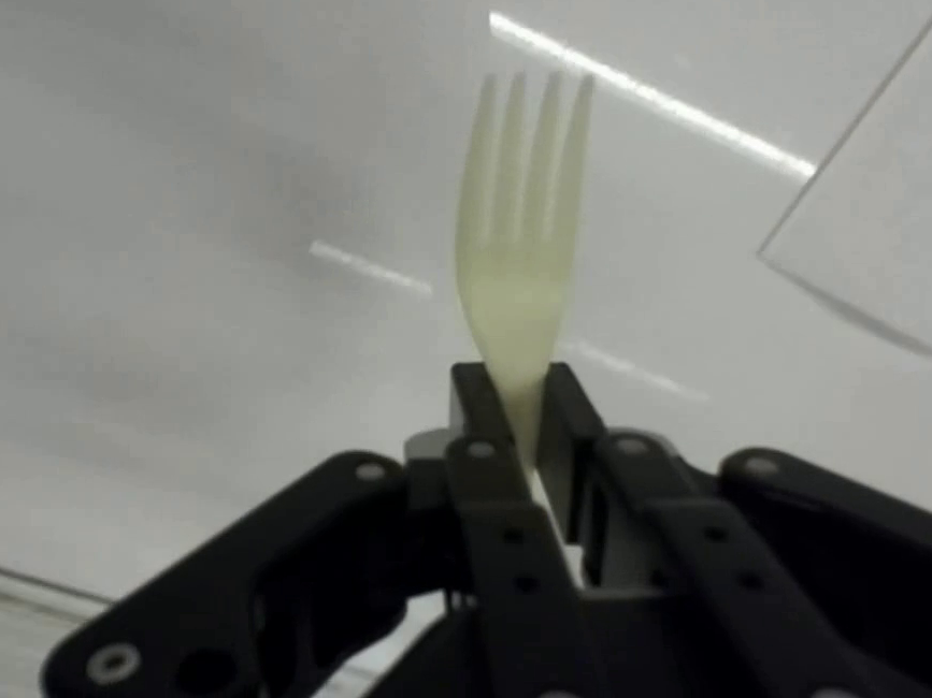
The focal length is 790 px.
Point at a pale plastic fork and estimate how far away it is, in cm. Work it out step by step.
Pixel: (495, 299)
Edge pixels: (456, 261), (570, 274)
Size in the image = √((570 − 456)² + (274 − 261)²) = 115 px
True size ≈ 2.3 cm
Distance = focal length × true size ÷ size in the image = 790 × 2.3 ÷ 115 = 15.8 cm
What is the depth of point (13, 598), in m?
0.287
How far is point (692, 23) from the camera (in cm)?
19.4
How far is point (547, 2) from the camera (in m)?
0.192
